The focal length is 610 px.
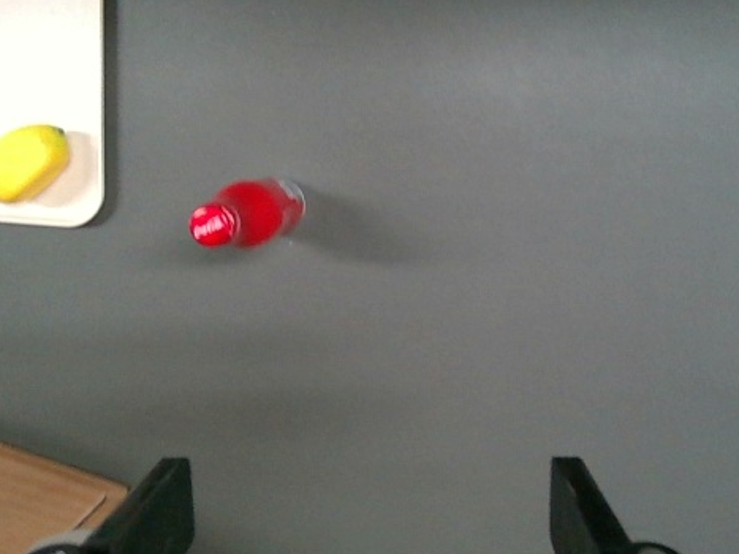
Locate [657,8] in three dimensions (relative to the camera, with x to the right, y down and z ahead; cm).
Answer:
(25.5, -23.8, 51.6)

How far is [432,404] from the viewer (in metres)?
0.60

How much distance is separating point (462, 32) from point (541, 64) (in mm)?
76

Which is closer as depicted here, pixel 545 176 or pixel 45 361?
pixel 545 176

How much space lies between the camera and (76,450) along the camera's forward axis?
0.63 metres

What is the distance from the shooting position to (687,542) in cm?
61.0

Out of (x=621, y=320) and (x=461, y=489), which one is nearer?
(x=621, y=320)

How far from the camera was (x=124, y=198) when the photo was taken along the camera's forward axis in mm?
581

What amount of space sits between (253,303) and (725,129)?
466 mm

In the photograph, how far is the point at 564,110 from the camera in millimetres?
538

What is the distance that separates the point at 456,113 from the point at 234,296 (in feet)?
0.89

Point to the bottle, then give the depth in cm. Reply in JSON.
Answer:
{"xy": [246, 212], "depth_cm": 42.5}

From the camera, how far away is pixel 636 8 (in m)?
0.52

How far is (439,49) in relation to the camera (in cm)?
53.6

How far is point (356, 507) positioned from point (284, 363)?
0.17 meters

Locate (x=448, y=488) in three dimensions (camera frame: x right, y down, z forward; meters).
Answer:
(0.080, 0.212, 0.614)

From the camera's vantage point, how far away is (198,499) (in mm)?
633
